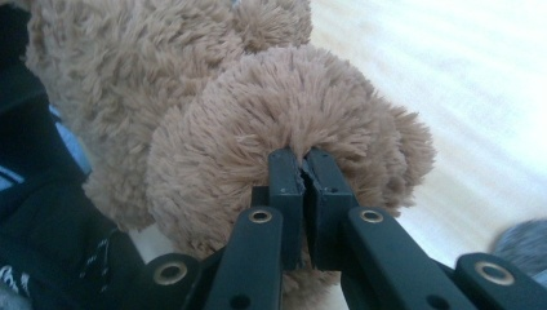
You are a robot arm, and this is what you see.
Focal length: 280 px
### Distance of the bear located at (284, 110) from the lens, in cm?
10.8 cm

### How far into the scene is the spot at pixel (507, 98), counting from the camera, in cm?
29.4 cm

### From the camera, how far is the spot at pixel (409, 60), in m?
0.341 m

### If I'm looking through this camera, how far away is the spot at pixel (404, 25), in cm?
37.6 cm

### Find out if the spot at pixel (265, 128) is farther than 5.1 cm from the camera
Yep

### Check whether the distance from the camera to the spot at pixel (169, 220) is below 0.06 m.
Nope

